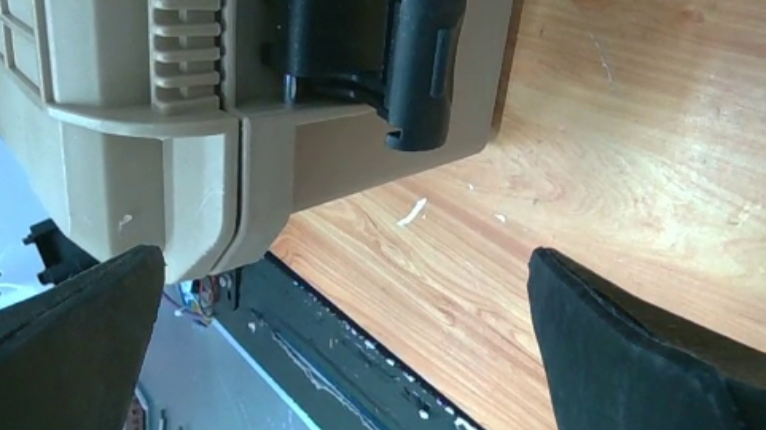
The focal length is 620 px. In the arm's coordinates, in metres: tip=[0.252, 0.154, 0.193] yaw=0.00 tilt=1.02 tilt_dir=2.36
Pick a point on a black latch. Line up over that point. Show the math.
Black latch: at (368, 23)
Going straight down, the gripper lands at: (673, 166)
Gap right in the picture ≈ -0.039 m
Gap up in the picture ≈ 0.057 m
Picture right, in the arm's axes = (cos(yaw), sin(yaw)) = (cos(0.00), sin(0.00)) = (1.000, 0.000)
Picture up, in the arm's axes = (-sin(yaw), cos(yaw)) = (0.000, 1.000)
Move = gap right × picture right + gap up × picture up = -0.039 × (1.000, 0.000) + 0.057 × (0.000, 1.000) = (-0.039, 0.057) m
New position = tip + move = (0.252, 0.154) + (-0.039, 0.057) = (0.213, 0.211) m
Length of the move = √((-0.039)² + 0.057²) = 0.069 m
Lined up before the move (within 0.02 m)? 0.069 ≥ 0.02, so no
